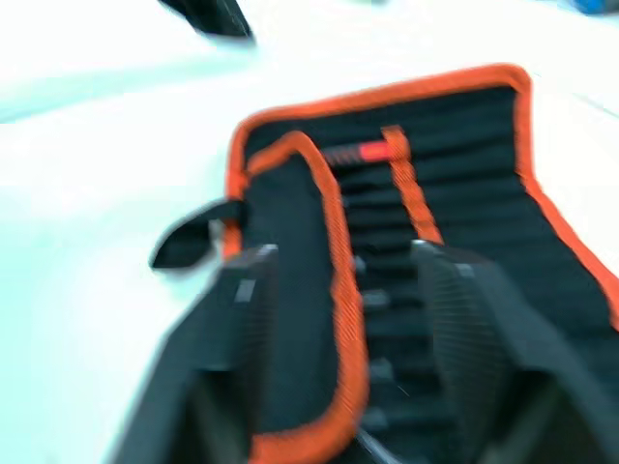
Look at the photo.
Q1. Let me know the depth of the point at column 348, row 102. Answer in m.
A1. 0.228 m

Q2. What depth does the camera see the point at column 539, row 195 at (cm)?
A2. 18.6 cm

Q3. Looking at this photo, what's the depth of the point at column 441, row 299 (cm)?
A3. 8.0 cm

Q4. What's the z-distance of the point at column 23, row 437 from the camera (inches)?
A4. 5.5 in

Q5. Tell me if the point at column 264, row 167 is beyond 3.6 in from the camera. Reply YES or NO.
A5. YES

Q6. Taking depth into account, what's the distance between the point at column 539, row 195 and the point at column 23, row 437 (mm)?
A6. 244 mm

